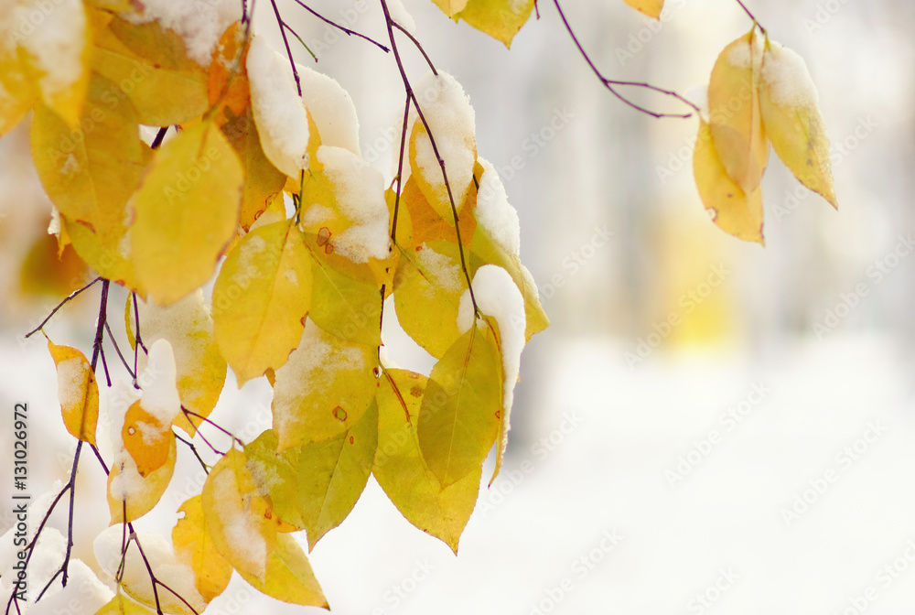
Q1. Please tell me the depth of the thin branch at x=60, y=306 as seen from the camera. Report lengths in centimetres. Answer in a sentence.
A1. The estimated depth of the thin branch at x=60, y=306 from the camera is 31.8 centimetres.

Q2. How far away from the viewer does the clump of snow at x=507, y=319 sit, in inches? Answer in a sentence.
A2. In camera coordinates, the clump of snow at x=507, y=319 has a depth of 9.5 inches.

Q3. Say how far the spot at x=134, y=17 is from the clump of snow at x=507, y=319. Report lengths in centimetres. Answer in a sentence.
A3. Between the spot at x=134, y=17 and the clump of snow at x=507, y=319, the distance is 12.6 centimetres.

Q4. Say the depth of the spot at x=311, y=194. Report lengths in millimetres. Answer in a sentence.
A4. From the viewpoint of this photo, the spot at x=311, y=194 is 251 millimetres away.

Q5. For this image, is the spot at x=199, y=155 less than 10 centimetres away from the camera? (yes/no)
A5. No

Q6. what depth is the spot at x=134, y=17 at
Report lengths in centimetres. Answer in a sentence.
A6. Measured from the camera, the spot at x=134, y=17 is 22.2 centimetres away.

